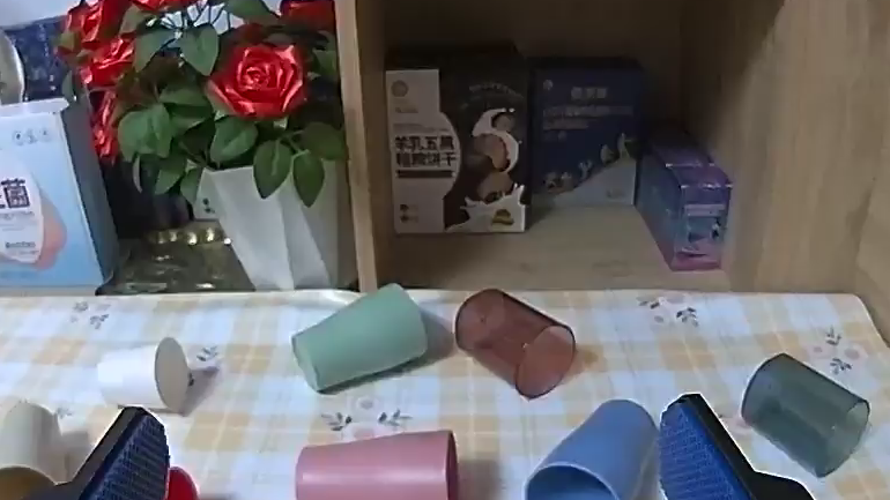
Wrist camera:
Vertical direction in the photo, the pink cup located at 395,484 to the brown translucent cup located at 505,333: up.
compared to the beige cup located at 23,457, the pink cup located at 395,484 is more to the right in this shot.
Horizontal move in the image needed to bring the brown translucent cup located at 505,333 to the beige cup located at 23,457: left.
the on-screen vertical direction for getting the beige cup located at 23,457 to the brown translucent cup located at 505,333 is up
